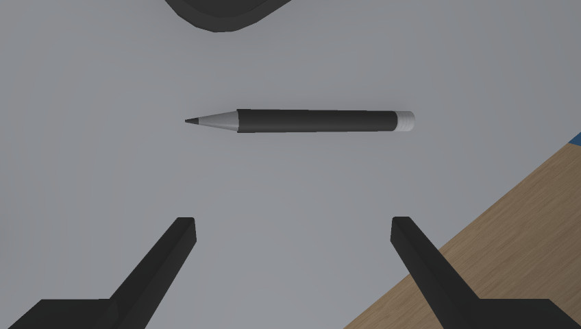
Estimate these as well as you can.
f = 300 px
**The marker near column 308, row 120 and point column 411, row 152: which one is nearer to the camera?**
the marker near column 308, row 120

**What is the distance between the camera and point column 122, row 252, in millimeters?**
162 mm

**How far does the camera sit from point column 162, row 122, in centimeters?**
14.3 cm

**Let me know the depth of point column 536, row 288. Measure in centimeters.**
208.3 cm

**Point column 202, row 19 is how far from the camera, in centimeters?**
11.3 cm

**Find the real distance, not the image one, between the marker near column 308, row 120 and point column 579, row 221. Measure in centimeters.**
258.9 cm

